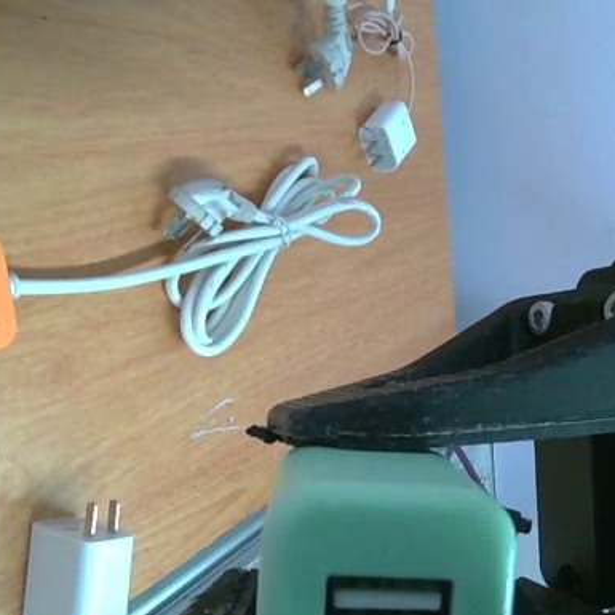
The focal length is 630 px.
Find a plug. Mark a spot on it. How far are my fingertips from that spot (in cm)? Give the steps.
Where the fingertips would meet: at (364, 600), depth ≈ 9.5 cm
Plug: at (80, 563), depth ≈ 27.9 cm
Forward = object depth − fingertip depth = 27.9 − 9.5 = 18.4 cm
Right of the fingertips ≈ -12.6 cm
Down from the fingertips ≈ 4.9 cm
Distance = √(forward² + right² + down²) = √(18.4² + (-12.6)² + 4.9²) = 22.8 cm
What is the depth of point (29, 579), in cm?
29.5
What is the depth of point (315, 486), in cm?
6.7
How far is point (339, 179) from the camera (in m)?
0.448
